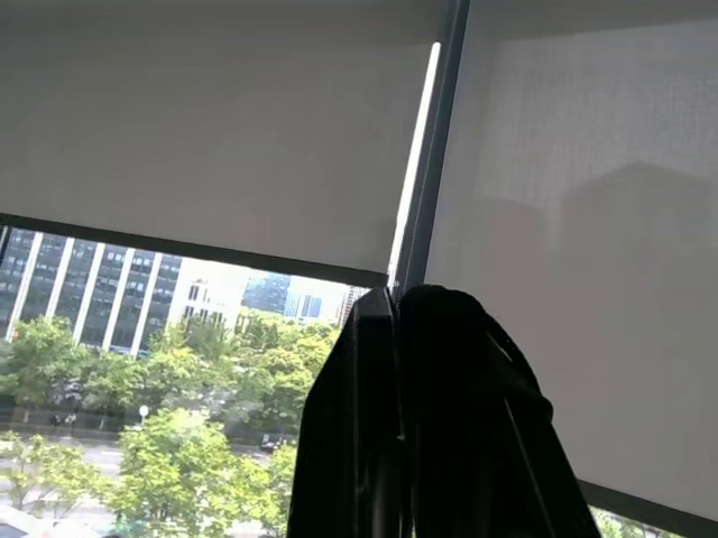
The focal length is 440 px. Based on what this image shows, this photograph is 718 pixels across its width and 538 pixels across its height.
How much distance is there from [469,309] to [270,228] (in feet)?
2.387

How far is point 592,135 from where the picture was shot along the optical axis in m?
0.644

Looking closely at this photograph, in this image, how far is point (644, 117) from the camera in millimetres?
621

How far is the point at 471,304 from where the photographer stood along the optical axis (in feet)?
0.259

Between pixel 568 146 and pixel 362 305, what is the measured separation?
680mm

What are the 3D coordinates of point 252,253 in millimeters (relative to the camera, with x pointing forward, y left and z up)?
(781, 170, 36)

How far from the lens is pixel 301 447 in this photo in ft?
0.204

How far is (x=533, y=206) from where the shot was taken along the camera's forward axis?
2.157ft

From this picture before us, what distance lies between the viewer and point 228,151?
0.824m

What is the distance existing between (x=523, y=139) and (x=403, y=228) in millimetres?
225

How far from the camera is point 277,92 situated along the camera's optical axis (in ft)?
2.670

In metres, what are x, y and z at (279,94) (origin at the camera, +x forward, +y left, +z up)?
(0.812, 0.129, 0.326)

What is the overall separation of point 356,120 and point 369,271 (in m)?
0.267

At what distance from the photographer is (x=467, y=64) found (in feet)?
2.416

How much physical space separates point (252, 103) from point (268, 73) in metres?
0.063

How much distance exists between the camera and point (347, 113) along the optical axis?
0.777 m

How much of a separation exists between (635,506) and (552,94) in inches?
22.05

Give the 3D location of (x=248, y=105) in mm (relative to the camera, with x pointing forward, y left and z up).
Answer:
(824, 188, 310)
